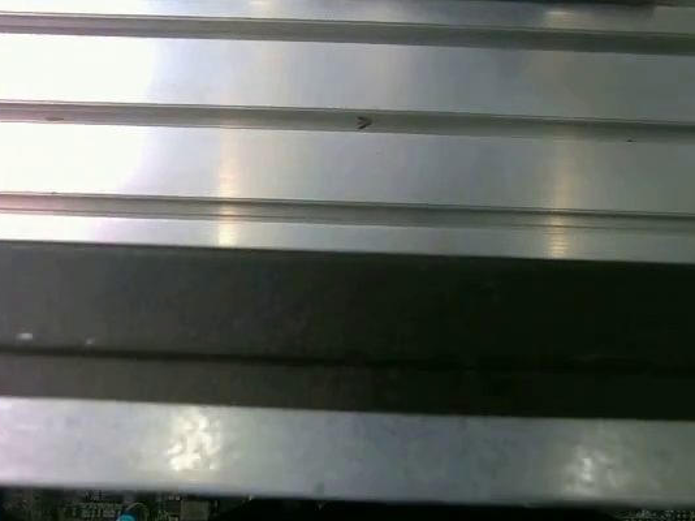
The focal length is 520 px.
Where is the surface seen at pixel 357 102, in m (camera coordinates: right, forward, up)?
(0.004, 0.223, 0.069)

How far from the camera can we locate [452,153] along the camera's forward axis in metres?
0.220

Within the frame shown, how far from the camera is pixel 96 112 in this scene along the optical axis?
225 mm

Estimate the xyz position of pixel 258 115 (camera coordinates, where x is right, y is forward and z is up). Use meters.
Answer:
(-0.039, 0.225, 0.063)

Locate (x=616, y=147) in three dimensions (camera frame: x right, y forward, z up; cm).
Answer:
(11.6, 21.8, 4.9)

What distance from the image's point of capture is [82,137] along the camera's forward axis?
22.3 cm

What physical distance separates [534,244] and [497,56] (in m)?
0.084

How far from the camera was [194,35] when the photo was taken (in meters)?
0.233

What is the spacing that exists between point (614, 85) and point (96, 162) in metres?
0.227

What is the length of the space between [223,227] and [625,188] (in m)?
0.172

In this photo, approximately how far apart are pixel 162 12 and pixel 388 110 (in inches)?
4.31

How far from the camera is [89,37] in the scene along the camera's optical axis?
0.746 feet

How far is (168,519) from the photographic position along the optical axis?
182 millimetres

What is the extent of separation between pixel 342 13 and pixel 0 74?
15.1 centimetres

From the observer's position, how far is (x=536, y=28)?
0.222 meters

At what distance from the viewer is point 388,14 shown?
0.735 feet

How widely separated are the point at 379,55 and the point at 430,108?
0.107ft

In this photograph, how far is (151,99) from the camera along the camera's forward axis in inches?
8.83
